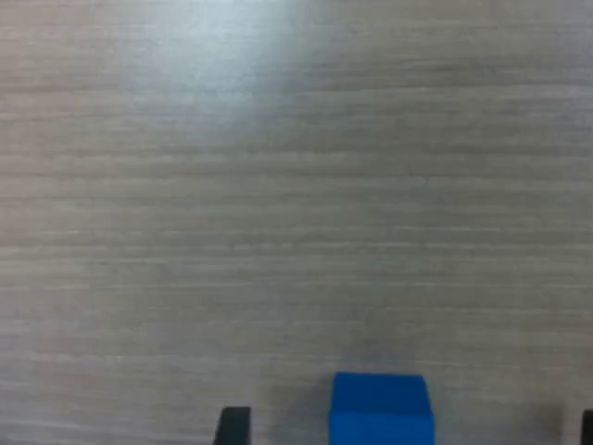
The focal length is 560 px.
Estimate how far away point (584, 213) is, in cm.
15.2
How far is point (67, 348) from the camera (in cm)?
17.5
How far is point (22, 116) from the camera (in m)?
0.168
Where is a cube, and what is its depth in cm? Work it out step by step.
Pixel: (377, 408)
Edge pixels: (331, 408), (431, 408)
Size in the image = 431 - 331 = 100 px
True size ~ 2.5 cm
Distance = focal length * true size / size in the image = 560 * 2.5 / 100 = 14.0 cm
